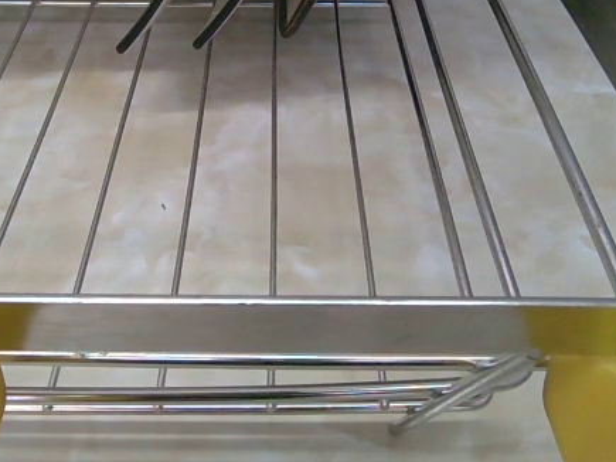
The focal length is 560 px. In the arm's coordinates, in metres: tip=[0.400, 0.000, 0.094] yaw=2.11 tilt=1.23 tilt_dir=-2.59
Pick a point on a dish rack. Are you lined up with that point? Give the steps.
Dish rack: pixel (468, 346)
Spot straight below the gripper: (275, 372)
Offset right in the image ≈ 0.027 m
Offset up in the image ≈ -0.004 m
Image right, in the arm's axes = (cos(yaw), sin(yaw)) = (cos(2.11), sin(2.11)) = (-0.513, 0.858)
Image up, in the arm's axes = (-sin(yaw), cos(yaw)) = (-0.858, -0.513)
Move = offset right × image right + offset up × image up = 0.027 × (-0.513, 0.858) + (-0.004) × (-0.858, -0.513) = (-0.010, 0.025) m
New position = tip + move = (0.400, 0.000) + (-0.010, 0.025) = (0.390, 0.025) m
Length of the move = √((-0.010)² + 0.025²) = 0.027 m
Lined up (within 0.02 m)? 0.027 ≥ 0.02, so no
